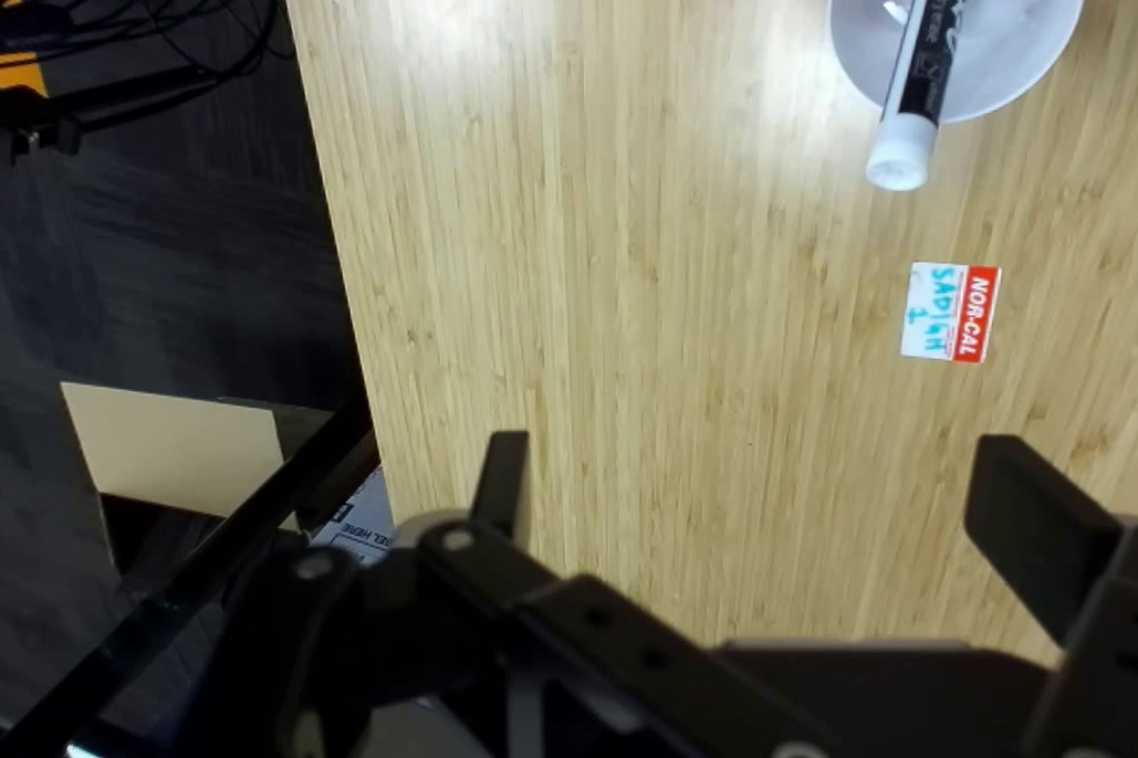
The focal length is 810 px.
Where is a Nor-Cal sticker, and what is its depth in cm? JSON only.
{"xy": [949, 308], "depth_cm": 38.3}
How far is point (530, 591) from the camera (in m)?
0.10
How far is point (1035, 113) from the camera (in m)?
0.33
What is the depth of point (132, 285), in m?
1.63
